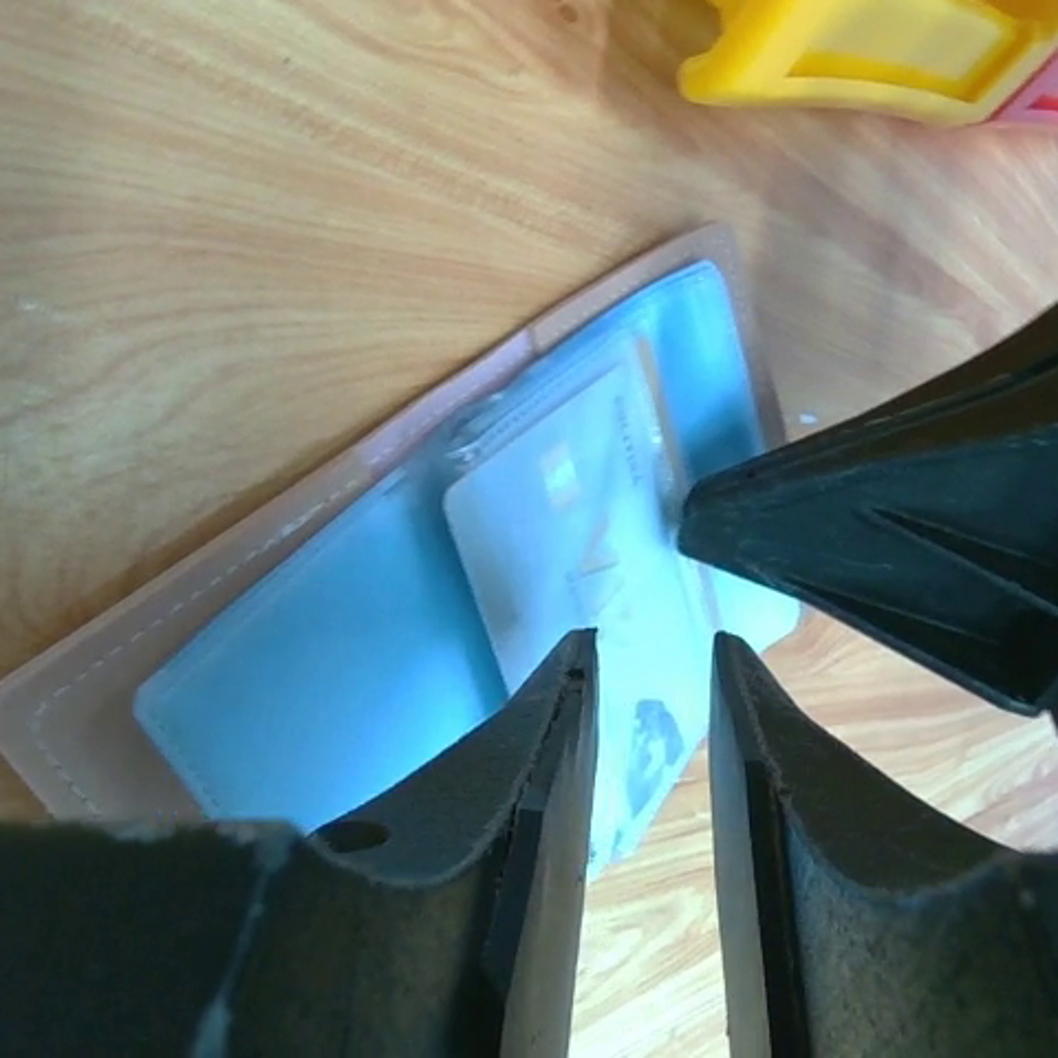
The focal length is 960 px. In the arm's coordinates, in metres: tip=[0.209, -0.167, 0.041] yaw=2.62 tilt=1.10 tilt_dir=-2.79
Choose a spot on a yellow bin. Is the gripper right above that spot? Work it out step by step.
Yellow bin: at (926, 60)
Where the gripper would land: (529, 623)
Offset right in the image ≈ 0.089 m
Offset up in the image ≈ 0.111 m
Image right, in the arm's axes = (cos(yaw), sin(yaw)) = (cos(2.62), sin(2.62)) = (-0.867, 0.498)
Image up, in the arm's axes = (-sin(yaw), cos(yaw)) = (-0.498, -0.867)
Move = offset right · image right + offset up · image up = 0.089 · (-0.867, 0.498) + 0.111 · (-0.498, -0.867) = (-0.132, -0.052) m
Target = tip + move = (0.209, -0.167) + (-0.132, -0.052) = (0.077, -0.219) m
Length of the move = √((-0.132)² + (-0.052)²) = 0.142 m
Lined up (within 0.02 m)? 0.142 ≥ 0.02, so no
